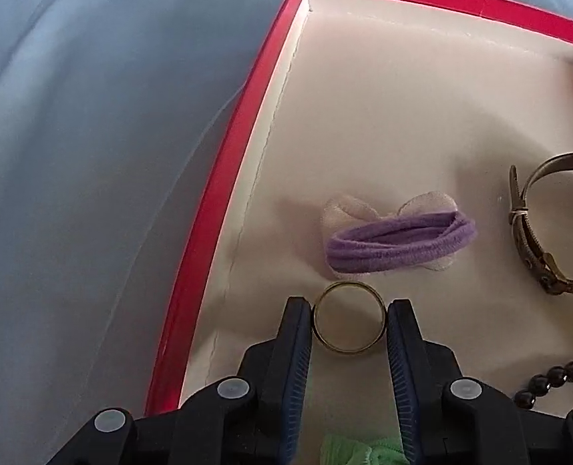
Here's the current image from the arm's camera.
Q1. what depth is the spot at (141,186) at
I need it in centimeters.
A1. 16.4 cm

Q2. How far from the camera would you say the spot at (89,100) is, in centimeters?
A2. 20.1 cm

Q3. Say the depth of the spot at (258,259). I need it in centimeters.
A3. 14.0 cm

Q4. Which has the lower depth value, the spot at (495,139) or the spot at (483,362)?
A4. The spot at (483,362)

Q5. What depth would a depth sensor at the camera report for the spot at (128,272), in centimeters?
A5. 14.6 cm

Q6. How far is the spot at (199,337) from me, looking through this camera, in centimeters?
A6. 12.0 cm

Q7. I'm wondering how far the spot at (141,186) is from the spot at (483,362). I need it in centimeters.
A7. 14.5 cm

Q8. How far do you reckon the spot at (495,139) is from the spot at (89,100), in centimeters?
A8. 20.6 cm

